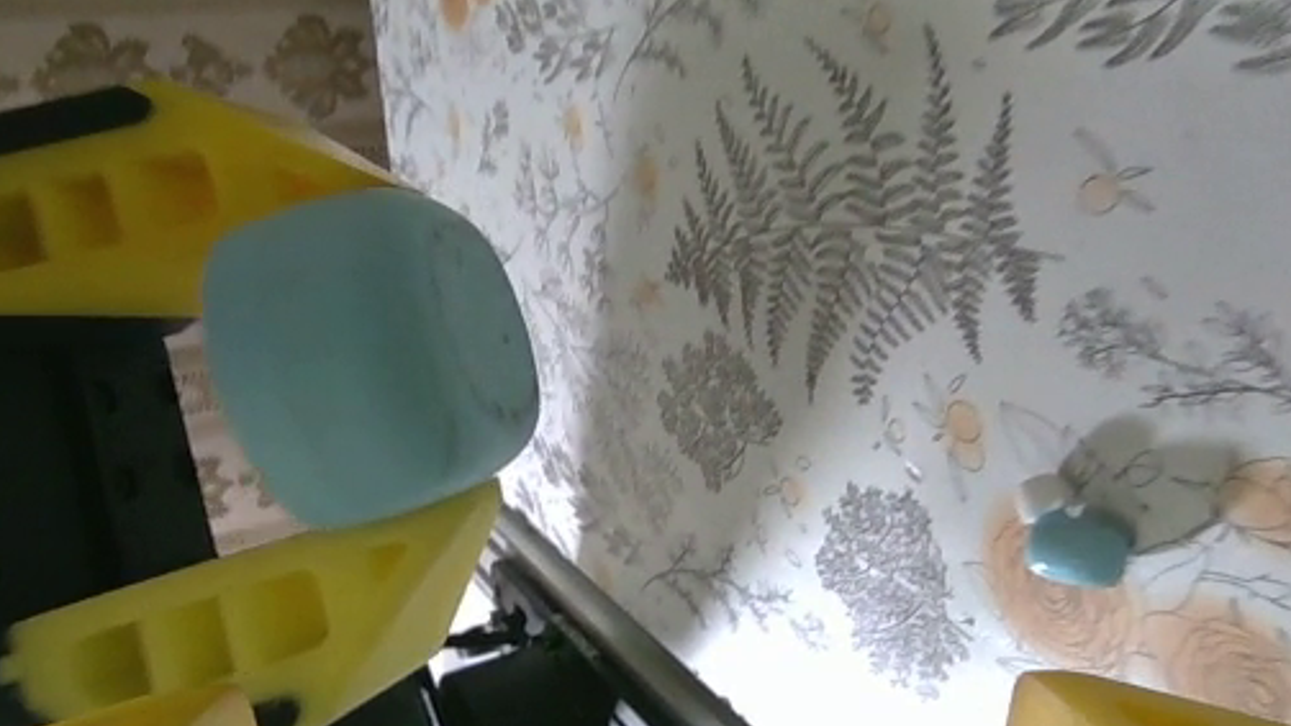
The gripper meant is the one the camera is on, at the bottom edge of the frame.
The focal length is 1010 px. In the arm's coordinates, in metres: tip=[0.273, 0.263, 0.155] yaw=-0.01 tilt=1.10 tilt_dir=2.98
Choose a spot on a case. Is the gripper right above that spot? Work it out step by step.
Case: pixel (370, 357)
Spot straight below the gripper: right of the picture
Gap right in the picture: about -0.041 m
Gap up in the picture: about 0.027 m
Picture right, in the arm's axes = (cos(yaw), sin(yaw)) = (cos(-0.01), sin(-0.01)) = (1.000, -0.010)
Picture up, in the arm's axes = (-sin(yaw), cos(yaw)) = (0.010, 1.000)
Move = gap right * picture right + gap up * picture up = -0.041 * (1.000, -0.010) + 0.027 * (0.010, 1.000) = (-0.041, 0.027) m
Goal = tip + move = (0.273, 0.263) + (-0.041, 0.027) = (0.232, 0.290) m
Length of the move = sqrt((-0.041)^2 + 0.027^2) = 0.049 m
Lined up (within 0.02 m)? 0.049 >= 0.02, so no
